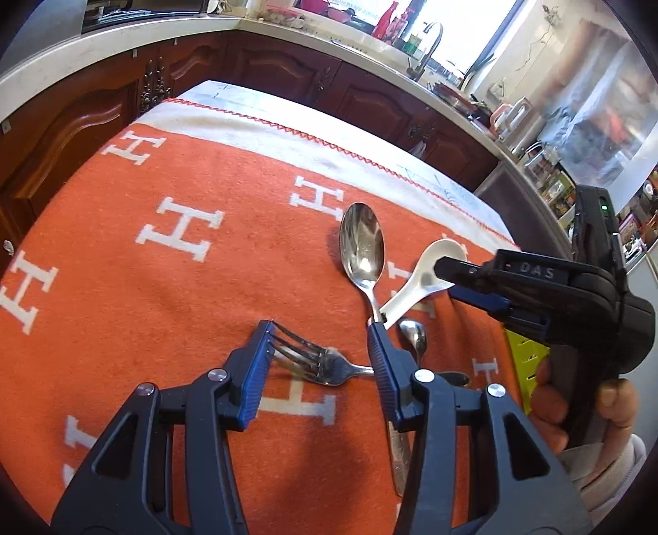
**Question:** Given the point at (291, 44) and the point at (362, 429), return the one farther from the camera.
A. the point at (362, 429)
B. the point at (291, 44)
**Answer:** B

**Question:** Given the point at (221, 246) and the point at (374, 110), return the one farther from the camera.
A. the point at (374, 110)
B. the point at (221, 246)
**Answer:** A

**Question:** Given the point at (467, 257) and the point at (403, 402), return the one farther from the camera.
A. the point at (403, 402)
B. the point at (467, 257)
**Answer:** B

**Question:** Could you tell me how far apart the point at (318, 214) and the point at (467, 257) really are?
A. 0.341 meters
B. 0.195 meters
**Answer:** B

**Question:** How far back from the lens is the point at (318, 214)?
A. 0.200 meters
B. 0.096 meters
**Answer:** A

